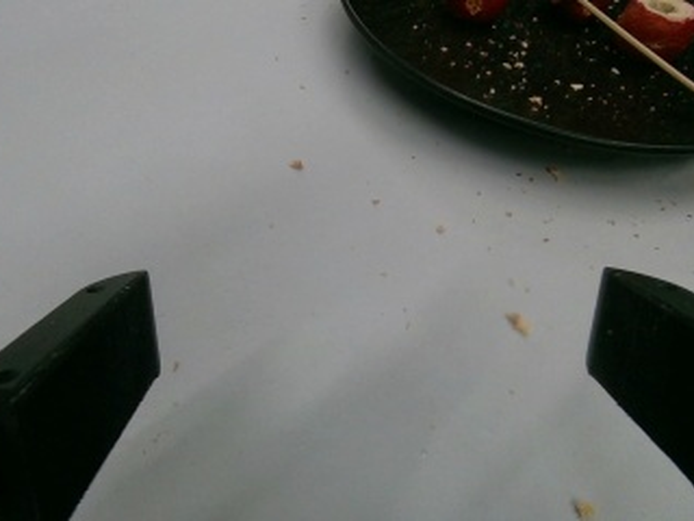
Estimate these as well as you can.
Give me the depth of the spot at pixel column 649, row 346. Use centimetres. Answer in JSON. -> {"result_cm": 8.1}
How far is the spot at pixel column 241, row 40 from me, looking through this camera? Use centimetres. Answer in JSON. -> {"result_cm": 21.6}
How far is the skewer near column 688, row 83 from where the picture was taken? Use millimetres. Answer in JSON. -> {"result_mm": 191}
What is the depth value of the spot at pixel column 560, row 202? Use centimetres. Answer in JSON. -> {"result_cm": 17.4}
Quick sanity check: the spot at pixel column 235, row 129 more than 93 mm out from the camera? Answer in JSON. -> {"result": true}
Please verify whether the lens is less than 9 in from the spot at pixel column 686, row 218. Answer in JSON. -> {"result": true}
